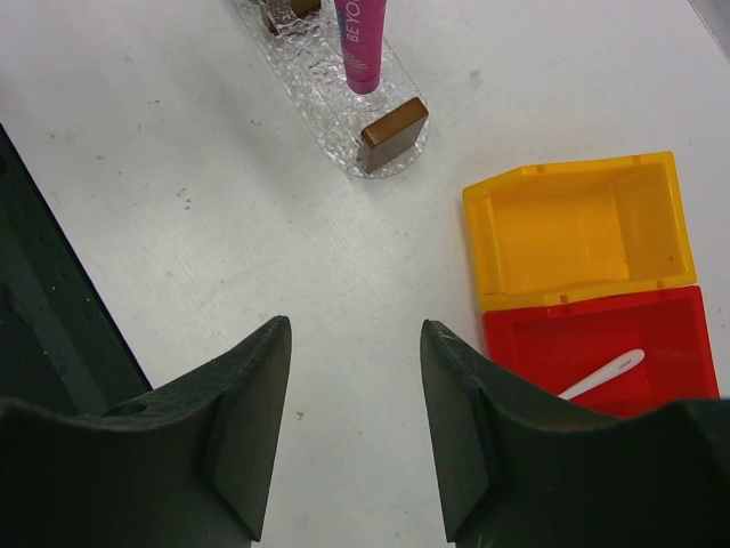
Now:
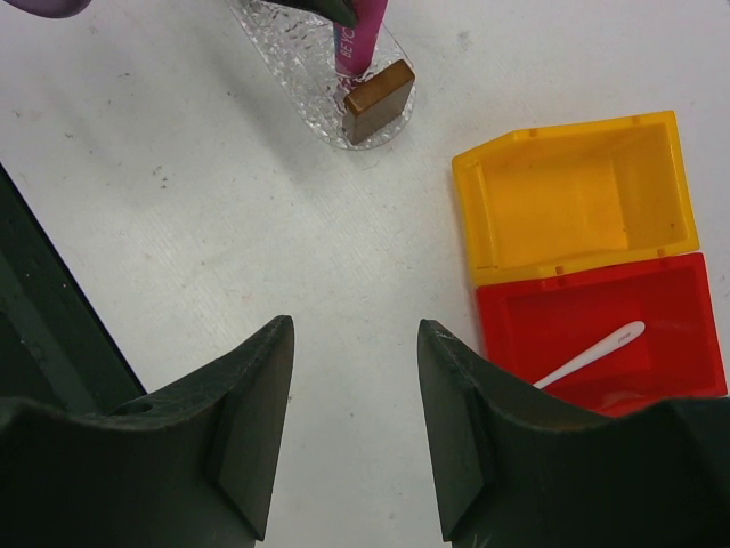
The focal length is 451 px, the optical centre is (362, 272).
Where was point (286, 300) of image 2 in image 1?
[301, 320]
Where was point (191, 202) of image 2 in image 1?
[212, 223]
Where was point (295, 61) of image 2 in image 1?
[315, 93]
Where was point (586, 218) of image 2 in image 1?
[589, 249]
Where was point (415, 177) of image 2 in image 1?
[427, 206]
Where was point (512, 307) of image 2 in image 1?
[517, 332]
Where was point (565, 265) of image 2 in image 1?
[569, 294]
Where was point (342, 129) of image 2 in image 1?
[357, 159]
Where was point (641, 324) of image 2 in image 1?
[641, 352]
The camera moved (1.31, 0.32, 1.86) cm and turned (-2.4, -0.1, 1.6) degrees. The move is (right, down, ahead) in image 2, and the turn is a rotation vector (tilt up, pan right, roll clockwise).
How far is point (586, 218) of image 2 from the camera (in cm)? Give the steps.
Match in image 1: (589, 249)
Lens distortion: small
Without the rotation = (589, 249) rotated by (2.4, 0.1, -1.6) degrees = (590, 224)
Parallax in y = 224 − 218 = 6 px, too small to triangulate
Depth by eye ≈ 44.0 cm
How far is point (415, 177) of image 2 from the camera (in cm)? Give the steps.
Match in image 1: (427, 206)
Lens distortion: small
Without the rotation = (427, 206) rotated by (2.4, 0.1, -1.6) degrees = (426, 185)
Parallax in x = 426 − 415 = 11 px
Pixels from centre = 426 − 362 = 64 px
Depth = (focal length × move right − pixels from centre × move ahead) ÷ parallax = (451 × 1.31 − 64 × 1.86) ÷ 11 = (590.81 − 119.04) ÷ 11 = 471.77 ÷ 11 = 42.9 cm
